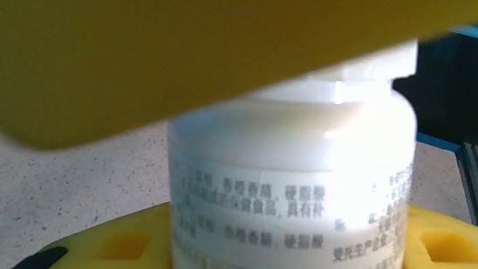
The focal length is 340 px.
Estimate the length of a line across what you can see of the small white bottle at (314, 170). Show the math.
Actual span ≈ 4.3 cm
Endpoints: (169, 170), (412, 170)
Apparent span = 412 − 169 = 243 px
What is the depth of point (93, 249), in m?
0.07
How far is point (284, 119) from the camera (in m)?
0.05
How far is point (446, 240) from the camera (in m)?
0.07
